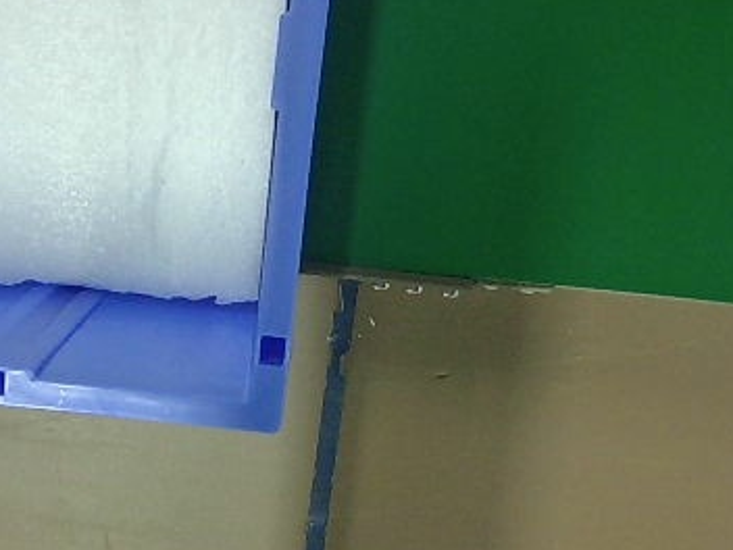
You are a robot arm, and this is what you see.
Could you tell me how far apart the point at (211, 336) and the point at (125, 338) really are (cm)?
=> 3.6 centimetres.
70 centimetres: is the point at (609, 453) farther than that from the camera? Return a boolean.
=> False
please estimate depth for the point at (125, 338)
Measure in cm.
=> 38.2 centimetres.
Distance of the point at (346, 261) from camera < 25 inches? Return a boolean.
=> True
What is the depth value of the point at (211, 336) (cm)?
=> 39.9 centimetres.
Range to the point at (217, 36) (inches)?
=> 16.2 inches.
